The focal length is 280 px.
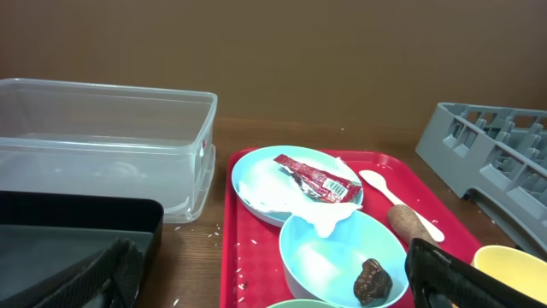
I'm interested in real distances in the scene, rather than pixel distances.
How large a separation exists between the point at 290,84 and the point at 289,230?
37.9cm

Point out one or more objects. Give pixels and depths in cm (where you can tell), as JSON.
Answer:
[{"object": "white spoon", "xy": [381, 181], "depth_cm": 43.6}, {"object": "red serving tray", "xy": [252, 256], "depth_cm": 29.9}, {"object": "red-and-white wrapper", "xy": [316, 178], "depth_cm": 39.1}, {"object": "clear tub", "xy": [102, 146]}, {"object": "pale blue plate", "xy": [260, 171], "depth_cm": 42.6}, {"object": "pale blue bowl", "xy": [325, 256], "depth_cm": 30.5}]

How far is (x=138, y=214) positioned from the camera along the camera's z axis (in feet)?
0.99

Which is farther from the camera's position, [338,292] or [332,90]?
[332,90]

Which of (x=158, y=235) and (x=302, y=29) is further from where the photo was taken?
(x=302, y=29)

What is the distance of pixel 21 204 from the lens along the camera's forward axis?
0.29 m

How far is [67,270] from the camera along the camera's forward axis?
68mm

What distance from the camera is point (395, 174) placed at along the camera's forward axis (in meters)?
0.47

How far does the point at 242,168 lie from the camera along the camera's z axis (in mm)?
415

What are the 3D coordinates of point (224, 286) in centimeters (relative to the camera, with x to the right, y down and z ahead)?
(-4.5, 12.0, 25.2)

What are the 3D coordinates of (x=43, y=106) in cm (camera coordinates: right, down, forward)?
(-36.0, -7.6, 42.7)

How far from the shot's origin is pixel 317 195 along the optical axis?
376mm

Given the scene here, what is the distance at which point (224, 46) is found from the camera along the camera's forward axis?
21.49 inches

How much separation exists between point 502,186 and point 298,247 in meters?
0.29

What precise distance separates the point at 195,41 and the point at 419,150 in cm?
48.6

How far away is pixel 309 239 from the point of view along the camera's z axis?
0.31 metres

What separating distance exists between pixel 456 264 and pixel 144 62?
0.61 meters

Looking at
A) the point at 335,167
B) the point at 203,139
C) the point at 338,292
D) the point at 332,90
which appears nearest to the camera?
the point at 338,292
